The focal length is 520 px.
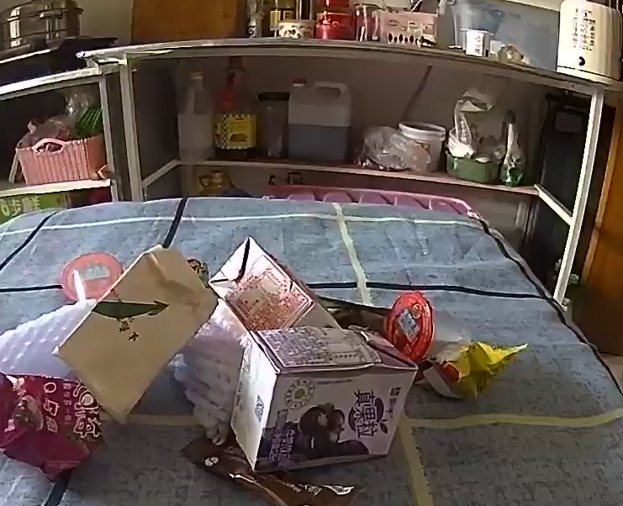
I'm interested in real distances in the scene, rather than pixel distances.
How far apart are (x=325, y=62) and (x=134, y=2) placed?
0.575 meters

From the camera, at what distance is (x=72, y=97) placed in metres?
1.102

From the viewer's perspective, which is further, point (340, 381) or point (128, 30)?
point (128, 30)

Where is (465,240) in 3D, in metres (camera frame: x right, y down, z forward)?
(0.153, -0.018, 0.508)

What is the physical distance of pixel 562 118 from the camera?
1.319 metres

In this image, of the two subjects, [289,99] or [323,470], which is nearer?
[323,470]

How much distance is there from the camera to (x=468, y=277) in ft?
1.385

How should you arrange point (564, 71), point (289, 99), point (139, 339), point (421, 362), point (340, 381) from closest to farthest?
point (340, 381) < point (139, 339) < point (421, 362) < point (564, 71) < point (289, 99)

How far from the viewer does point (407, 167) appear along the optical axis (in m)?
1.339

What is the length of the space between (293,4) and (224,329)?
126.8 centimetres

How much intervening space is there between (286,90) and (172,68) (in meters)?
0.326

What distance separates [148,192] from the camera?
4.042 feet

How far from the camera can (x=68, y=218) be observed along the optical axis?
0.552 m

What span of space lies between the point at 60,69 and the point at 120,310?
1051 mm

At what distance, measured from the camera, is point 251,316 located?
0.273 m

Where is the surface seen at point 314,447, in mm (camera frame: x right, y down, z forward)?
(2, 84, 212)

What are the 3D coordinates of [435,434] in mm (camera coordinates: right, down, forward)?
(66, 90, 250)

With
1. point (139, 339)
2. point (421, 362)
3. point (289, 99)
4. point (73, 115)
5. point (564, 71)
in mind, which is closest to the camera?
point (139, 339)

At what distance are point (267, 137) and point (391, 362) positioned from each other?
4.062 ft

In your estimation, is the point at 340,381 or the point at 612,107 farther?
the point at 612,107

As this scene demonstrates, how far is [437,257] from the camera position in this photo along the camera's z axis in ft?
1.524

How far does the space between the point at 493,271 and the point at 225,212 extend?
0.279 meters

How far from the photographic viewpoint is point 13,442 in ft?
0.602
